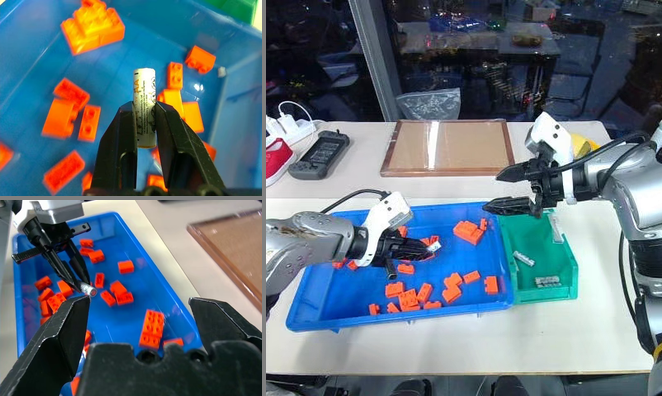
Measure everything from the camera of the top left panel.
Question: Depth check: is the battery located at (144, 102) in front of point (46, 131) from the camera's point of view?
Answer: yes

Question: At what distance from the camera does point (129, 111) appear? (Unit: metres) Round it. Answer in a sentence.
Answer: Point (129, 111) sits 0.09 m from the camera.

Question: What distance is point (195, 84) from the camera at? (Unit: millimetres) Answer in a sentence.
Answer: The depth of point (195, 84) is 197 mm.

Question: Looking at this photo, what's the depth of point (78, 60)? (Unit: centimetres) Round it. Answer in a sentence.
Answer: Point (78, 60) is at a depth of 18 cm.

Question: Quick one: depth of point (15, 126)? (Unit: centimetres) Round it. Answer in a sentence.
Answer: Point (15, 126) lies at roughly 15 cm from the camera.

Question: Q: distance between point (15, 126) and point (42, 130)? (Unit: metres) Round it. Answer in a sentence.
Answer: Point (15, 126) and point (42, 130) sit about 0.02 m from each other.

